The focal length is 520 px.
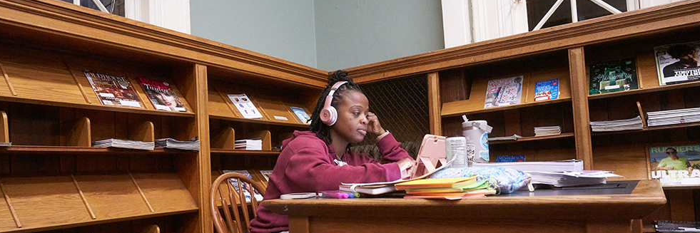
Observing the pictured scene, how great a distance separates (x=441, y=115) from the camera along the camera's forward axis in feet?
10.4

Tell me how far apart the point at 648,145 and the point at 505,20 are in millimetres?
1153

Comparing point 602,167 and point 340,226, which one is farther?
point 602,167

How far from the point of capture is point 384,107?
11.4ft

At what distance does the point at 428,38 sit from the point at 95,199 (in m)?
2.44

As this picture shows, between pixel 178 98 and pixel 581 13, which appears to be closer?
pixel 178 98

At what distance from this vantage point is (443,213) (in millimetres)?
963

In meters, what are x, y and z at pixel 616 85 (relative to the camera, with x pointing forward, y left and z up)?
(2.74, -1.36, 0.16)

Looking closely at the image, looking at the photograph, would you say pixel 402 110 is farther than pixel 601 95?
Yes

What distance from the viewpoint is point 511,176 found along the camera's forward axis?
1.09m

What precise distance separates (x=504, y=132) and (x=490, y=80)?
13.0 inches

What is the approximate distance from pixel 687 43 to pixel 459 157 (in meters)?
1.98

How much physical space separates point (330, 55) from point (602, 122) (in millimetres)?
2185

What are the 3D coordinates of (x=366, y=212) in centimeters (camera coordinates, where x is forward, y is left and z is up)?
(104, -3, -19)

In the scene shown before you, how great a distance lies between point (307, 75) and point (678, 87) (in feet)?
6.48

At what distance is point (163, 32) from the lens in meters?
2.38

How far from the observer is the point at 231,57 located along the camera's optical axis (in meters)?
2.75

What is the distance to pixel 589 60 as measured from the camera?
9.62 feet

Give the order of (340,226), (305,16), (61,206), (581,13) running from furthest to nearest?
(305,16)
(581,13)
(61,206)
(340,226)

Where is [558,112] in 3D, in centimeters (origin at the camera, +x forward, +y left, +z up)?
(302, -118, 2)

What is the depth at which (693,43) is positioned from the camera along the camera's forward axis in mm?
2661

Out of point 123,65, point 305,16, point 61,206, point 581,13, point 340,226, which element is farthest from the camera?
point 305,16

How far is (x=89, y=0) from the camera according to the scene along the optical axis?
2.84m
